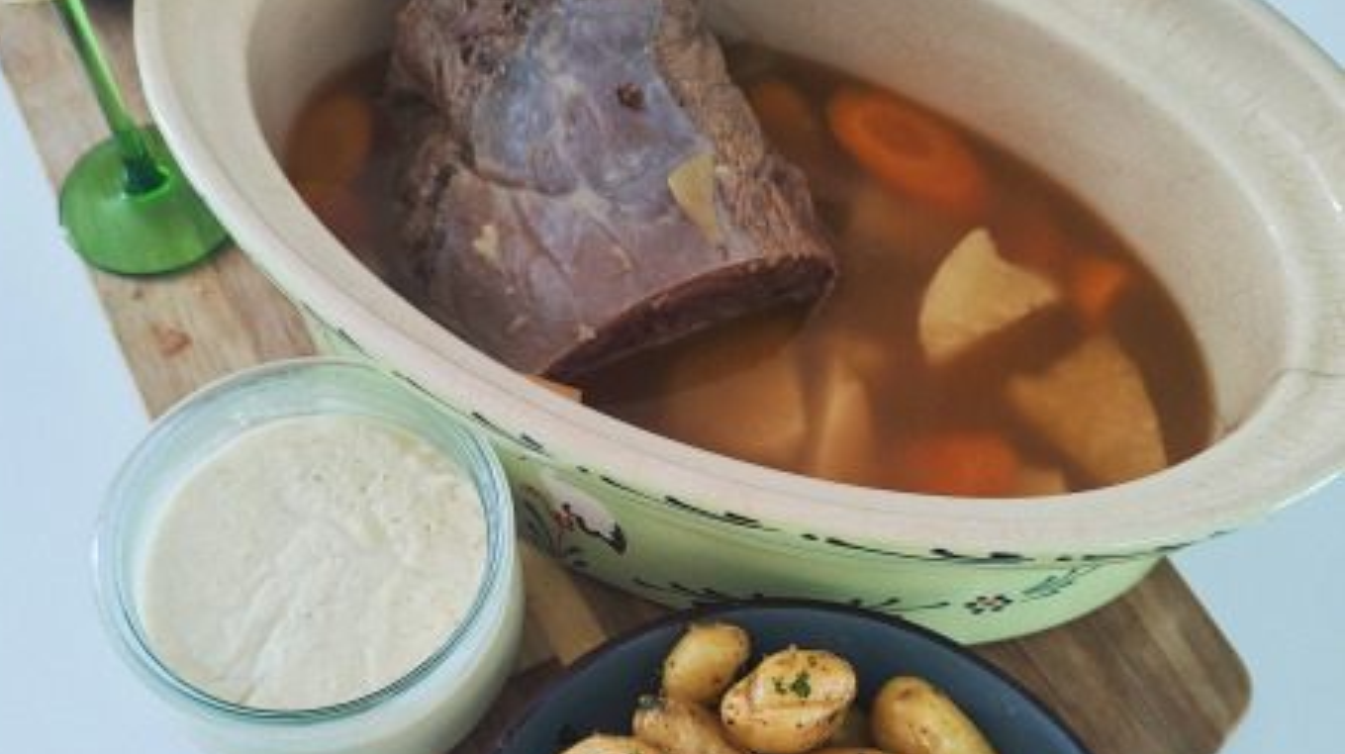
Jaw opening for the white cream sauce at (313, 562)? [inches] About 3.4 inches across.
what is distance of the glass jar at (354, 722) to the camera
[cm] 47.9 centimeters from the camera.
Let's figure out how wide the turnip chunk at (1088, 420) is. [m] 0.041 meters wide.
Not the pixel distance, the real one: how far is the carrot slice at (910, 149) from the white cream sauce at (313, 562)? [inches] ~8.6 inches
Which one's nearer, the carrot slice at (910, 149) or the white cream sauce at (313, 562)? The white cream sauce is in front.
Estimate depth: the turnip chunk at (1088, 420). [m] Roughly 0.557 meters from the viewpoint.
